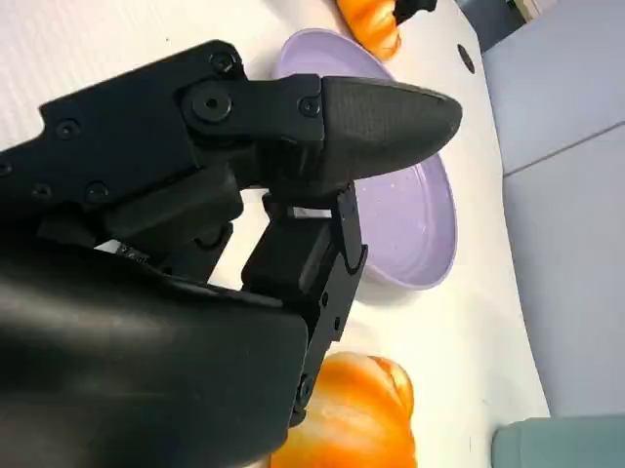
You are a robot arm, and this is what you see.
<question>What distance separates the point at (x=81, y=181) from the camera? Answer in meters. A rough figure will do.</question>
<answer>0.06 meters</answer>
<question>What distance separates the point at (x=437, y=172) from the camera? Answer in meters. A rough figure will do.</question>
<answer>0.34 meters</answer>
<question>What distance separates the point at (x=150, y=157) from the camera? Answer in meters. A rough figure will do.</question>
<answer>0.06 meters</answer>
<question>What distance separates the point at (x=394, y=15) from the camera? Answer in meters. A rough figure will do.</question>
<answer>0.35 meters</answer>
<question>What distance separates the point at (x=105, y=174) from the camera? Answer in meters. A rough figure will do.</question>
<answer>0.06 meters</answer>
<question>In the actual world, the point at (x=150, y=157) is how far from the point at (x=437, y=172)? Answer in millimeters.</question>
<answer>312 millimeters</answer>
